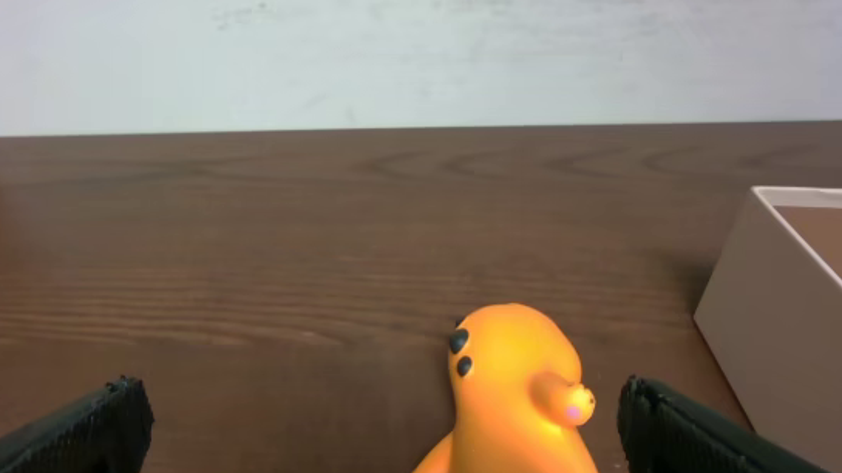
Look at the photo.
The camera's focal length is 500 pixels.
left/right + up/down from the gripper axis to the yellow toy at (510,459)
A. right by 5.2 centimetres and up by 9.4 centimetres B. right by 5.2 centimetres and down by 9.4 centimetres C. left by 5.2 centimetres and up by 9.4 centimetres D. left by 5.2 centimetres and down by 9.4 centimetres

B.

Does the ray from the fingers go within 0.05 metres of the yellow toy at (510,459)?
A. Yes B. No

B.

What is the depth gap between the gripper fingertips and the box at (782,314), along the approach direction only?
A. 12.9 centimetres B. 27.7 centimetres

A.

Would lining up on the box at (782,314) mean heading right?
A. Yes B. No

A.

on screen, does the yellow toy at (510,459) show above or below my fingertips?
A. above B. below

B.

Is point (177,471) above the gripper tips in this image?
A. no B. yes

A.

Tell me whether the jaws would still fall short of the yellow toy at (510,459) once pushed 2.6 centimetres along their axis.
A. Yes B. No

A.

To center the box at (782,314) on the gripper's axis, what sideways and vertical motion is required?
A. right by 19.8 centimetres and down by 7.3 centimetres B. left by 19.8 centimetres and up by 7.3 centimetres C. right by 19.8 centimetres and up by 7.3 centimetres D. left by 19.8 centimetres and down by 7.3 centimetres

A.

